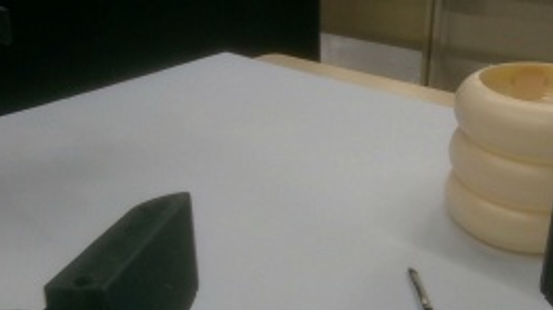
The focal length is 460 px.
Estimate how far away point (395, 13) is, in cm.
202.5
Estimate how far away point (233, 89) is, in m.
0.57
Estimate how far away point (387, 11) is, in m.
2.05
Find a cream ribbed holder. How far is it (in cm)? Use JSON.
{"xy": [545, 117], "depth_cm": 24.5}
